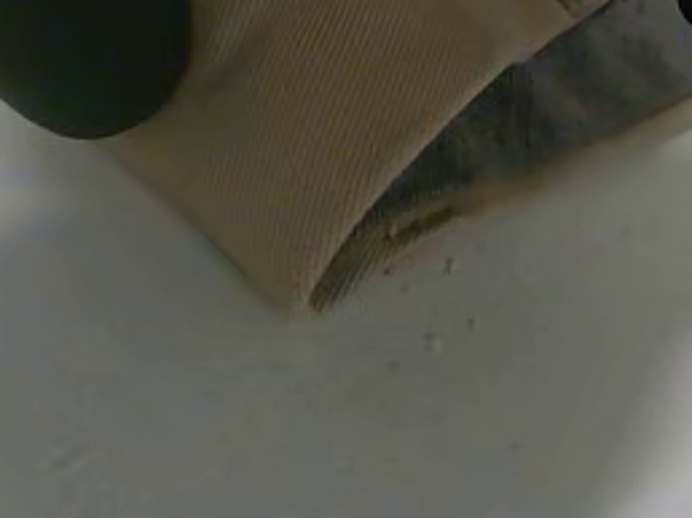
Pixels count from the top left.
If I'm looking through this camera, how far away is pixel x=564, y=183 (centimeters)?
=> 15.3 cm
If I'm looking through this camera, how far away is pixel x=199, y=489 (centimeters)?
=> 10.9 cm
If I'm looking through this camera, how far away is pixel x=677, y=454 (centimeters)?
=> 13.0 cm
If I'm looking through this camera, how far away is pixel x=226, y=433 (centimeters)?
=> 11.3 cm
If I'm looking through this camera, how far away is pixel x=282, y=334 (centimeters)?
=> 12.2 cm
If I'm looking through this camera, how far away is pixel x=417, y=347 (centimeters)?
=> 12.7 cm
